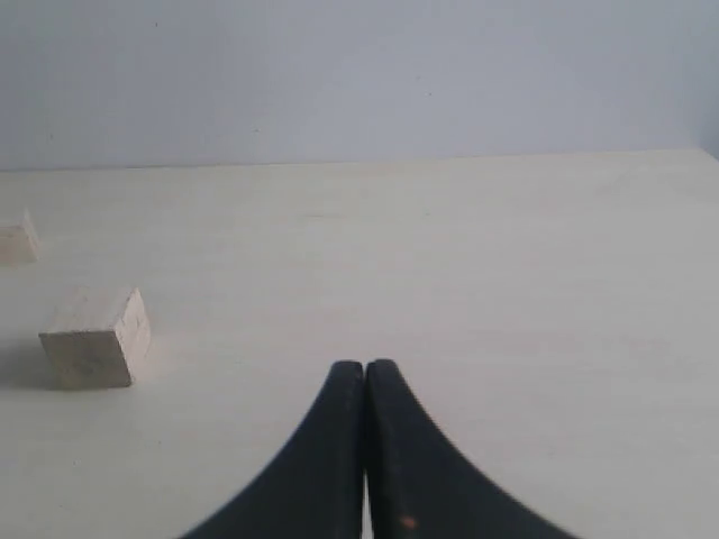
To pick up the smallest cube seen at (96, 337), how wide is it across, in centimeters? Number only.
7.2
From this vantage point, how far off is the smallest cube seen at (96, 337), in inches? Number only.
14.1
